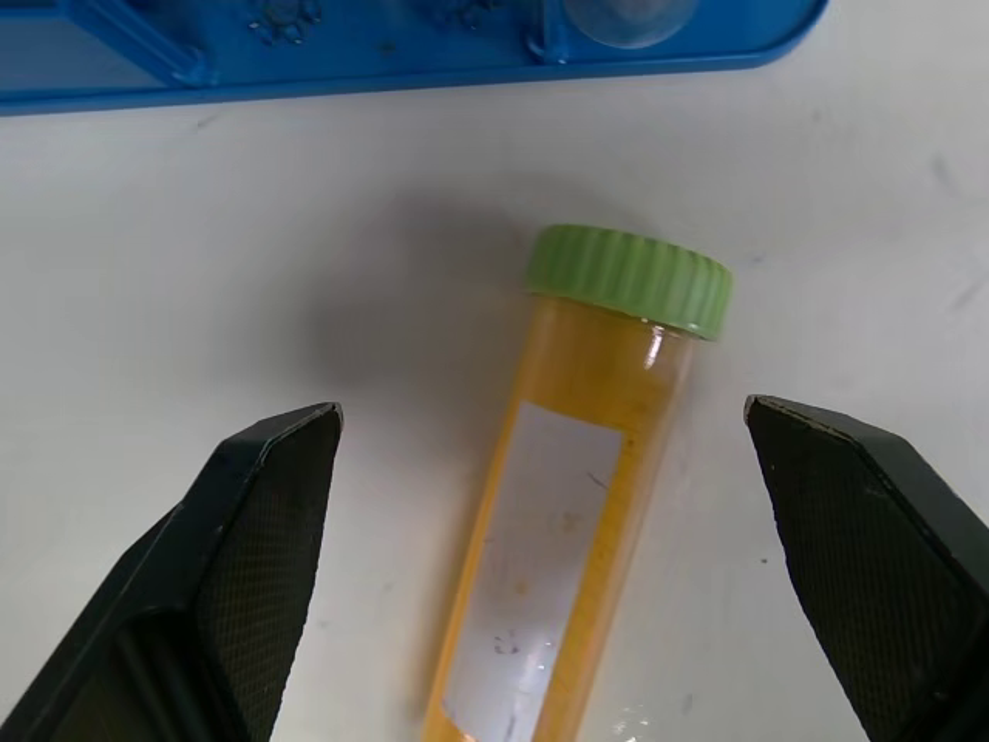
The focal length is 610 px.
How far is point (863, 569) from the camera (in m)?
0.070
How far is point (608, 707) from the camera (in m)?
0.124
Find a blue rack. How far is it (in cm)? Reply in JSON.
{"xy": [125, 50], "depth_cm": 10.7}
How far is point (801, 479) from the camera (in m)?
0.085
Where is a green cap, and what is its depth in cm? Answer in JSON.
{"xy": [629, 274], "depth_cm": 9.9}
